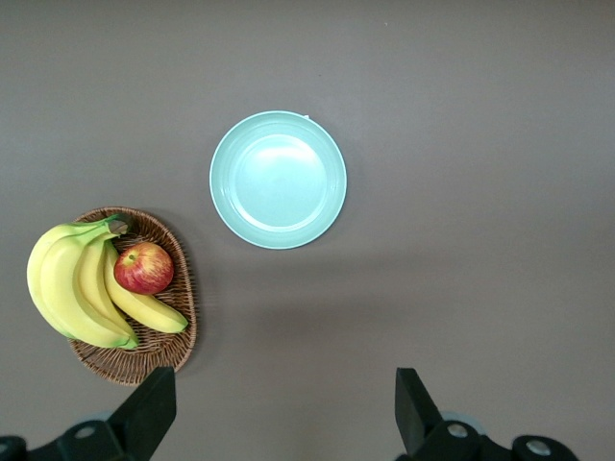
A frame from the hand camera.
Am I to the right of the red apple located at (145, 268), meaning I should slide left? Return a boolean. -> true
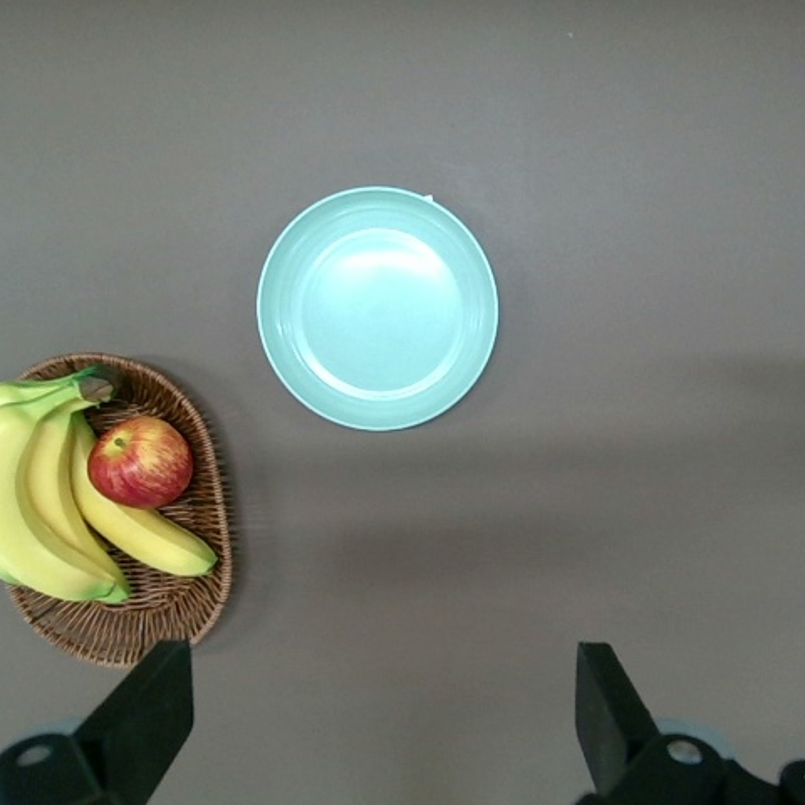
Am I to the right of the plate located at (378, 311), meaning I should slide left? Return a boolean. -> true
